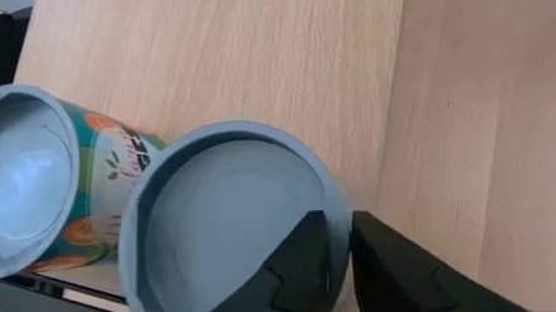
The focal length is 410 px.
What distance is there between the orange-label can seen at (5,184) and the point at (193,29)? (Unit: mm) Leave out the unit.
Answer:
98
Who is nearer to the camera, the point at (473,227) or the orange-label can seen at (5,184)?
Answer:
orange-label can seen at (5,184)
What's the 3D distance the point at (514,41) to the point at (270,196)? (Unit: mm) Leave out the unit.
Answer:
260
